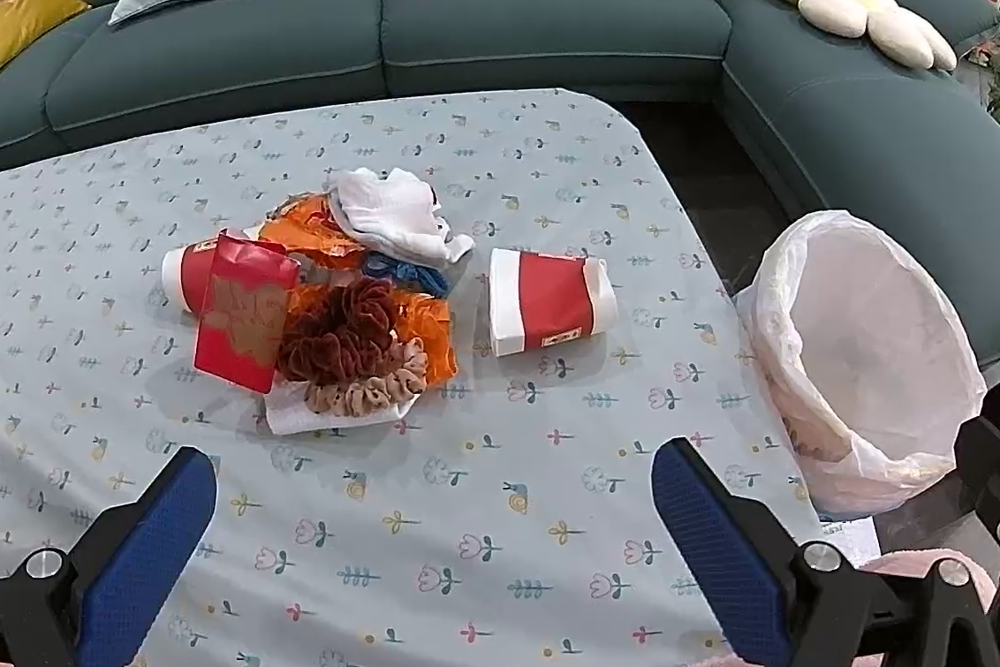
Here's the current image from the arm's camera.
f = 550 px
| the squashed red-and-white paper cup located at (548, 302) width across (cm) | 8.6 |
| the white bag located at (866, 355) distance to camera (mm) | 450 |
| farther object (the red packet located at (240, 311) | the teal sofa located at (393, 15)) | teal sofa |
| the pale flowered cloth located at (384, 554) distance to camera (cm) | 29.2 |
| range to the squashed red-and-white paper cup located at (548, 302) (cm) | 36.5 |
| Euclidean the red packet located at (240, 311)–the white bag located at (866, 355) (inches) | 23.9 |
